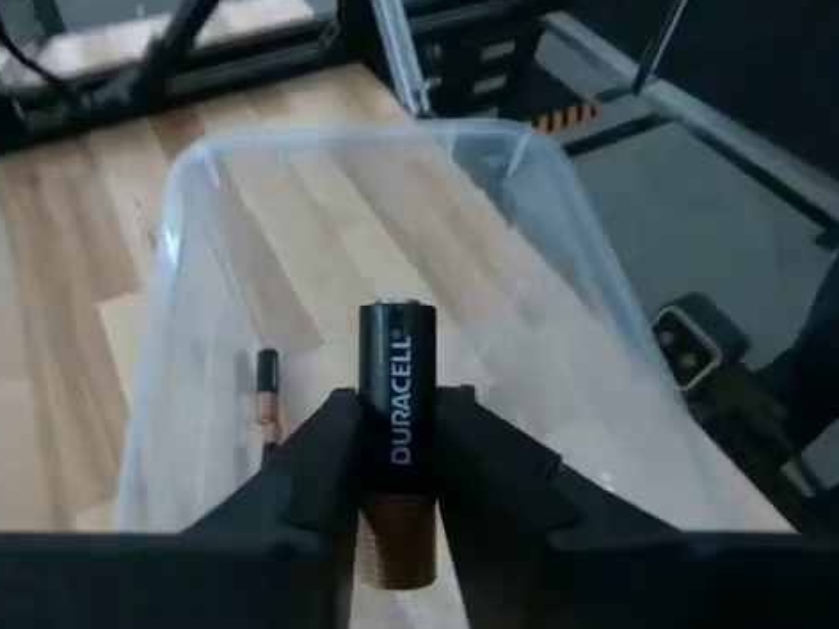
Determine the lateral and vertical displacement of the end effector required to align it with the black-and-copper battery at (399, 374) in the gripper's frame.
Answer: 0.2 centimeters left, then 1.6 centimeters up.
